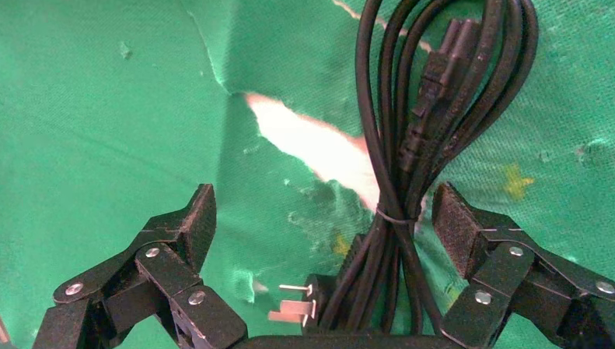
| pixel (19, 216) z distance from camera | 28.8 cm. |
| camera range to pixel (466, 152) | 14.3 cm. |
| camera depth of pixel (480, 311) | 7.9 cm. |
| pixel (468, 241) distance to camera | 12.5 cm. |
